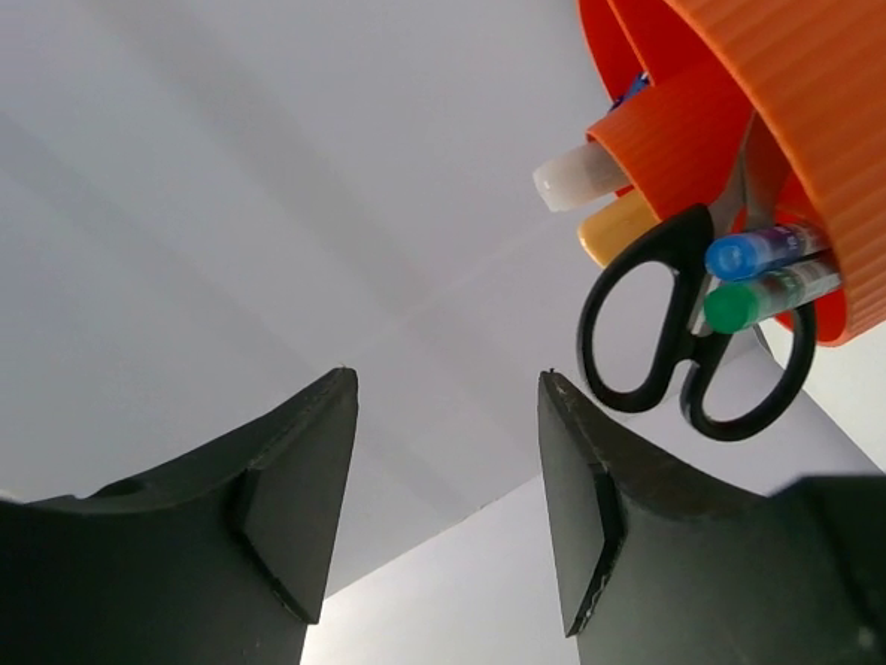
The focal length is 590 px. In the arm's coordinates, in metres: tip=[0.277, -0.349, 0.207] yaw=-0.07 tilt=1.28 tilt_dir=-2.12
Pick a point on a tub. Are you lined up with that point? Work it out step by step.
Tub: at (813, 94)
Spot straight below the gripper: (827, 156)
Error right in the picture ≈ -0.014 m
Error up in the picture ≈ 0.001 m
Picture right, in the arm's axes = (cos(yaw), sin(yaw)) = (cos(-0.07), sin(-0.07)) = (0.998, -0.070)
Picture up, in the arm's axes = (-sin(yaw), cos(yaw)) = (0.070, 0.998)
Move = error right * picture right + error up * picture up = -0.014 * (0.998, -0.070) + 0.001 * (0.070, 0.998) = (-0.014, 0.002) m
Target = tip + move = (0.277, -0.349) + (-0.014, 0.002) = (0.263, -0.347) m
Distance to move = sqrt((-0.014)^2 + 0.002^2) = 0.014 m
Lined up (within 0.02 m)? 0.014 < 0.02, so yes
